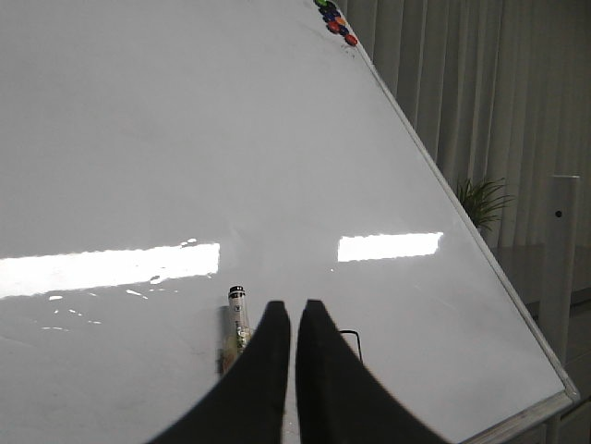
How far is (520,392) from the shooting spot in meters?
0.56

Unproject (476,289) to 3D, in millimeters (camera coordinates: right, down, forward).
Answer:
(251, 120, 635)

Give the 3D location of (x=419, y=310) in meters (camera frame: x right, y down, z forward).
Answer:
(0.148, 0.127, 0.546)

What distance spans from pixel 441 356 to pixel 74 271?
1.290 feet

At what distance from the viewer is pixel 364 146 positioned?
695 millimetres

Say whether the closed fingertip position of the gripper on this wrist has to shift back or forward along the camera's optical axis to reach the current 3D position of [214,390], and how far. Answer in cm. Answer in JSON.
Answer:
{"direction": "back", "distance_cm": 4.2}

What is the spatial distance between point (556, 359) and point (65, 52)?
2.403 ft

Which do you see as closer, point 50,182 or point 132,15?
point 50,182

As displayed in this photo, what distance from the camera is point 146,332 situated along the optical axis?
1.192 ft

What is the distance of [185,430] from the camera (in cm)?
6.3

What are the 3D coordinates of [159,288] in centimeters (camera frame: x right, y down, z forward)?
(-11.7, 7.2, 39.0)

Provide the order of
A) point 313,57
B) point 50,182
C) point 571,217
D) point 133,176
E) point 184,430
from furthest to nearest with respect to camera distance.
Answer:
point 313,57
point 571,217
point 133,176
point 50,182
point 184,430

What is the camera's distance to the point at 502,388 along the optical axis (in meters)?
0.54

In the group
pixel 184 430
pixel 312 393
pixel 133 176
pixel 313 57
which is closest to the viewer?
pixel 184 430

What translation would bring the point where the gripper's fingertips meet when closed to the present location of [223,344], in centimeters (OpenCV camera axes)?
(-6.1, 8.8, 27.5)

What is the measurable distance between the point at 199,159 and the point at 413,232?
0.31 m

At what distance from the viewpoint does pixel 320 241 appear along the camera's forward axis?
52.6 centimetres

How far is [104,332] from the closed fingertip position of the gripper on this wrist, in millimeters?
280

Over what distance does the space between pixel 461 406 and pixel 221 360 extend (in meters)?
0.28

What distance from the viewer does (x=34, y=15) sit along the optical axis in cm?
48.7

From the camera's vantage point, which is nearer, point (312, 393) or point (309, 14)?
point (312, 393)

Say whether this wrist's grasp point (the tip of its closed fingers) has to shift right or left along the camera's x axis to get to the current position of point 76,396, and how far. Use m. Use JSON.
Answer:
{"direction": "left", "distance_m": 0.150}

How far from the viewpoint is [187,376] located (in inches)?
14.21

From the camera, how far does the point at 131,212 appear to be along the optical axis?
0.42 m

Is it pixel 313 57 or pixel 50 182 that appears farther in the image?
pixel 313 57

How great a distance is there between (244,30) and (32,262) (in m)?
0.48

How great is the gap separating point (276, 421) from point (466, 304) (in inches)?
23.22
